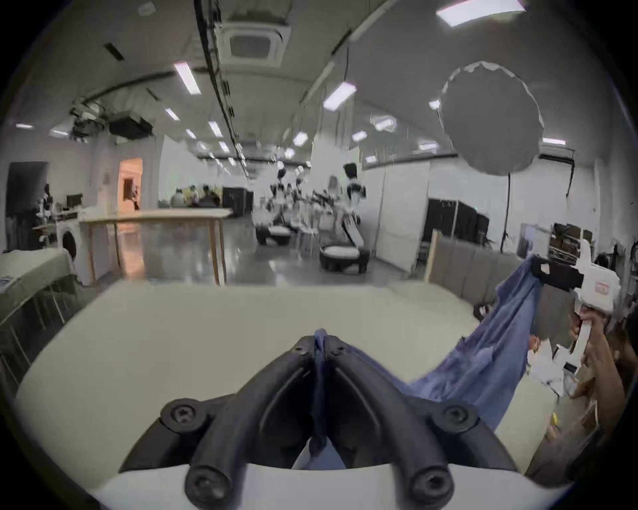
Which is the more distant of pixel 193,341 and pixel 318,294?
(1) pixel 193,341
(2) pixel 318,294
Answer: (2)
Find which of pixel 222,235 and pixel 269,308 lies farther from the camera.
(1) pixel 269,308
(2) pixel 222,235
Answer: (2)
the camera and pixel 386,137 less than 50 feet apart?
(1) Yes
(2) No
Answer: (1)
